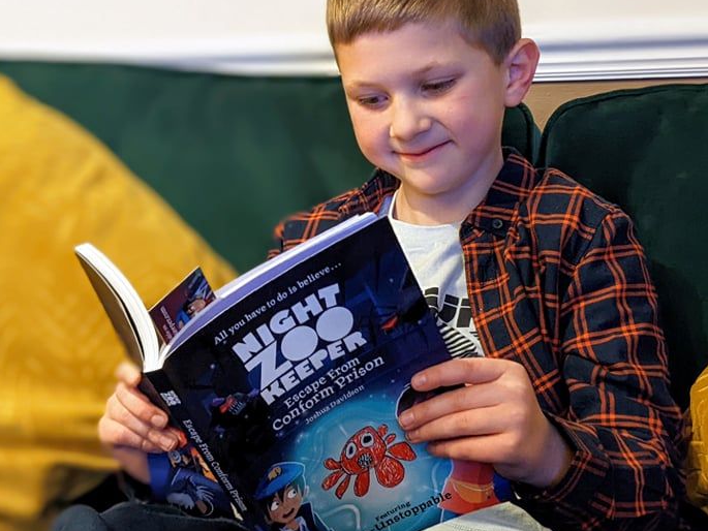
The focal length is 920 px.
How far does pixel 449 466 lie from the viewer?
2.39ft

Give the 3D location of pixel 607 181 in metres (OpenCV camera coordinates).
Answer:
(0.29, -0.10, 1.06)

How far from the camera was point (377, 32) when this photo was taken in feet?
2.93

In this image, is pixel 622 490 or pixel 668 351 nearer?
pixel 622 490

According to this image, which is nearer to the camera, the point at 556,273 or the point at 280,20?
the point at 556,273

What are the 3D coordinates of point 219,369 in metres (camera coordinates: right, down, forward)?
(-0.10, 0.08, 0.69)

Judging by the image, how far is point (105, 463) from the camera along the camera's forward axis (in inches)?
38.7

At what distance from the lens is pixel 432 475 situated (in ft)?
2.40

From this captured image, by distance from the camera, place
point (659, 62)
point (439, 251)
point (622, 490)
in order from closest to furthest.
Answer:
1. point (622, 490)
2. point (439, 251)
3. point (659, 62)

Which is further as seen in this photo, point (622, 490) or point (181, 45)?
point (181, 45)

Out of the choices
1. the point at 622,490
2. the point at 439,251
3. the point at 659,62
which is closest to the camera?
the point at 622,490

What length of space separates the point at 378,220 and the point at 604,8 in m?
0.72

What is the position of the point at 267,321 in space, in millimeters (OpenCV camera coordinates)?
(-63, 41, 676)

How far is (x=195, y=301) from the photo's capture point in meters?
0.84

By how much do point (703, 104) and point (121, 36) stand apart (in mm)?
810

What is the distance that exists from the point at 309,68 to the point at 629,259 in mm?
584

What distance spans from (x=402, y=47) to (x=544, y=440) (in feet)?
1.30

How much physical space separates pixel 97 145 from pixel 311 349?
55 centimetres

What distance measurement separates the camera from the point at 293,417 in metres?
0.71

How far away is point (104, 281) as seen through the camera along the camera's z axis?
822 mm

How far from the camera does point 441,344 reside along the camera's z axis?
2.29ft

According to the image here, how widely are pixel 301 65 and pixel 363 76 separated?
0.41 m

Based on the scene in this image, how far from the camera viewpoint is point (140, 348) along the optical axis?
0.77m
